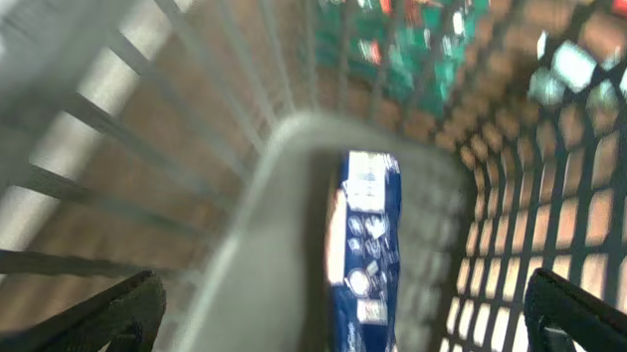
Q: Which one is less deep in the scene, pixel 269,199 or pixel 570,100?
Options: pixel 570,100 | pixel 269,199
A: pixel 570,100
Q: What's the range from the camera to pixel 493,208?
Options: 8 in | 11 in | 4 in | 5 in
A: 11 in
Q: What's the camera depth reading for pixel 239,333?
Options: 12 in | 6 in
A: 12 in
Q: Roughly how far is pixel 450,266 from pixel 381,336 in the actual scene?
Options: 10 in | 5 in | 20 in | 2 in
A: 5 in
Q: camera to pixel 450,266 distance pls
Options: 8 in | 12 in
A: 12 in
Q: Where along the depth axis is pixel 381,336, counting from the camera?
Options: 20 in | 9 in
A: 9 in
